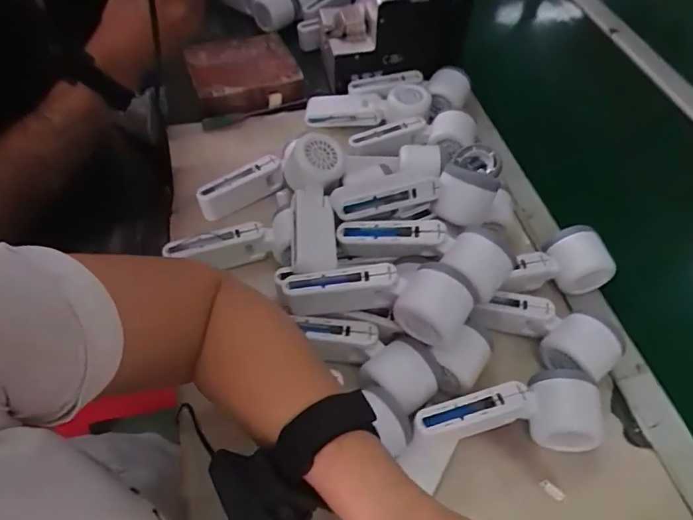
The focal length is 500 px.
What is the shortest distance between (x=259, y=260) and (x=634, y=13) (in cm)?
148.7

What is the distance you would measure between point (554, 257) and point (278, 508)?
371mm

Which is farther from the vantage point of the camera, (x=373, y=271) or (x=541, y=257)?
(x=541, y=257)

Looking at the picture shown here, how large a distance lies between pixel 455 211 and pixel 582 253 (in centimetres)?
13.0

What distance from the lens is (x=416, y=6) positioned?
0.559 meters

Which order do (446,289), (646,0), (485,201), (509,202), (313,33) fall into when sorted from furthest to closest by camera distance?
(646,0) > (313,33) > (509,202) > (485,201) > (446,289)

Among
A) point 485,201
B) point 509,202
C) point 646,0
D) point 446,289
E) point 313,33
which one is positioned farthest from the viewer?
point 646,0

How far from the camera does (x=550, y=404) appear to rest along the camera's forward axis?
426mm

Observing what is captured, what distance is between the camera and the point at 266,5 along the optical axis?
73.3 cm

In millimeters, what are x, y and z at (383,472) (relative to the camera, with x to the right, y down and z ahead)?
(19, 108, 255)

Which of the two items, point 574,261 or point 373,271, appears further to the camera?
point 574,261

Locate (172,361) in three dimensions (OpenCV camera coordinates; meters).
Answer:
(-0.109, 0.064, 0.314)

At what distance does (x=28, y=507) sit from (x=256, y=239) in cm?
32.1

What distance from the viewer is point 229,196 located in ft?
1.740

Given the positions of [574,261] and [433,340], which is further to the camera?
[574,261]

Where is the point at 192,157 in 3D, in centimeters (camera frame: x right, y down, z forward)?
(-18.5, -12.3, 60.0)

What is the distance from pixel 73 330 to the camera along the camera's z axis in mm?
250

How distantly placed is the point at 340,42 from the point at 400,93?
0.318ft

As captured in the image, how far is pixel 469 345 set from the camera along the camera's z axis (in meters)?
0.443

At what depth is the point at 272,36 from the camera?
689 millimetres

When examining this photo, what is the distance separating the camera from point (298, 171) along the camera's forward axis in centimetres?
50.0

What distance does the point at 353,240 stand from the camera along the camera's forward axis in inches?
18.59

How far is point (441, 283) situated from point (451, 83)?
318mm
